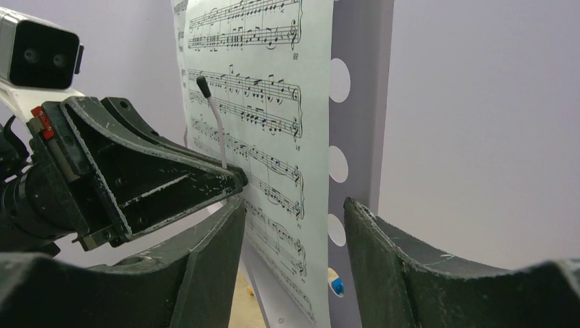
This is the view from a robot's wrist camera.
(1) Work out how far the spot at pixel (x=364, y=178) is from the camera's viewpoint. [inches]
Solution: 5.1
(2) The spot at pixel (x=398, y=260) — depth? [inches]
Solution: 2.9
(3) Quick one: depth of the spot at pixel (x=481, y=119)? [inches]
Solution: 22.1
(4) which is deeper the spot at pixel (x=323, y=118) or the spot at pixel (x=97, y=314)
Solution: spot at pixel (x=323, y=118)
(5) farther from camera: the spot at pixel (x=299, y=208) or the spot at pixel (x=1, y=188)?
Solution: spot at pixel (x=1, y=188)
